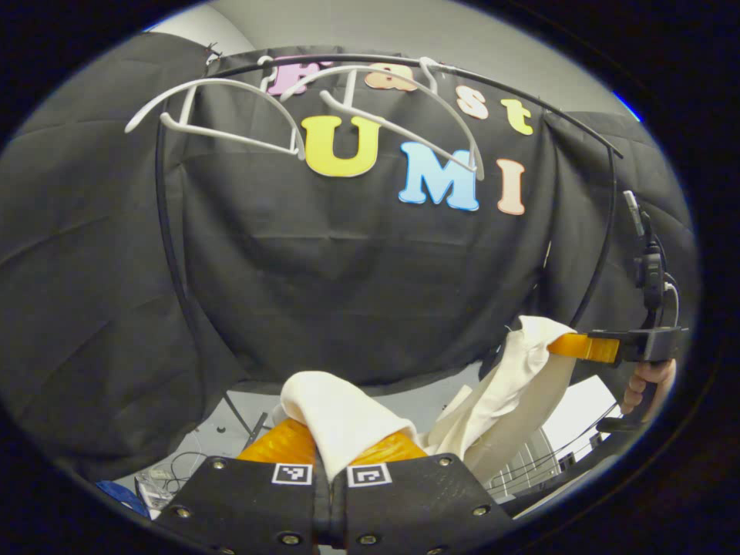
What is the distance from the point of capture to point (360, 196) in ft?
2.515

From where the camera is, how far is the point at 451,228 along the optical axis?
0.797m

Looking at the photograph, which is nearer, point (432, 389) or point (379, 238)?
point (379, 238)

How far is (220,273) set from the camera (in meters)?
0.822

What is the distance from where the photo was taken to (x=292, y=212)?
77.3 cm

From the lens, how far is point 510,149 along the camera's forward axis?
27.27 inches

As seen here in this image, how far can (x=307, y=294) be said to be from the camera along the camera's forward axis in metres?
0.866

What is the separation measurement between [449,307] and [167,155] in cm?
127.1

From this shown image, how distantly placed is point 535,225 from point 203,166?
128.8 centimetres

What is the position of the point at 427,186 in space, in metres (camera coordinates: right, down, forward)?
(0.201, -0.343, 0.759)

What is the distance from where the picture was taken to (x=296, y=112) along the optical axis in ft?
2.187

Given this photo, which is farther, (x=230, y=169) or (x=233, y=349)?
(x=233, y=349)

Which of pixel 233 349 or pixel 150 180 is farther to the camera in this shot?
pixel 233 349

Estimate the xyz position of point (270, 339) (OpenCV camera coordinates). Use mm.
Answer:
(-409, 296, 933)

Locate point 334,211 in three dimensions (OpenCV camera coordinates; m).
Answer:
(-0.113, -0.247, 0.778)

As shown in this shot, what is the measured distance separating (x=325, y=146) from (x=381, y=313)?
27.43 inches

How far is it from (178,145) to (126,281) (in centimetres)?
63.7

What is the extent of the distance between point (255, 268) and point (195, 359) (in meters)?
0.574

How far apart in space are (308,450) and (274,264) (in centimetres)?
82.5

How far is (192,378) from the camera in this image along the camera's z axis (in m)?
0.810

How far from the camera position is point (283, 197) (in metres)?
0.754
